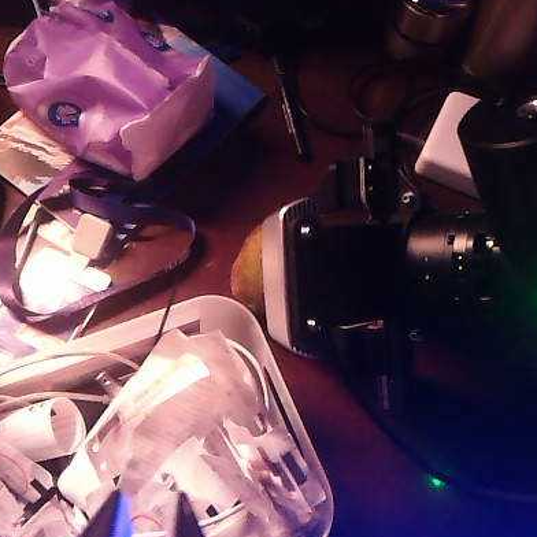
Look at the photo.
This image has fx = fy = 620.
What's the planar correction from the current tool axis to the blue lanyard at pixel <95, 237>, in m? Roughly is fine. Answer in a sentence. Go 0.08 m left and 0.13 m down.
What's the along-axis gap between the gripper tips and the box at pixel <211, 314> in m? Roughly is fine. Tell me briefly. About 0.25 m.
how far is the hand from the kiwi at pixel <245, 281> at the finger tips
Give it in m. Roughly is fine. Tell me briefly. Around 0.32 m, I'd say.
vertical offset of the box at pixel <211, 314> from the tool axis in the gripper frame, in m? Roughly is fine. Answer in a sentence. The gripper should go 0.14 m down.
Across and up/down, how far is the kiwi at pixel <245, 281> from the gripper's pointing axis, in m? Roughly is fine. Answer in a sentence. Move 0.03 m right and 0.14 m down.
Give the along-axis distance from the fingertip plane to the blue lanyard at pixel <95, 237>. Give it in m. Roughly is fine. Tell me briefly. Around 0.34 m to go.
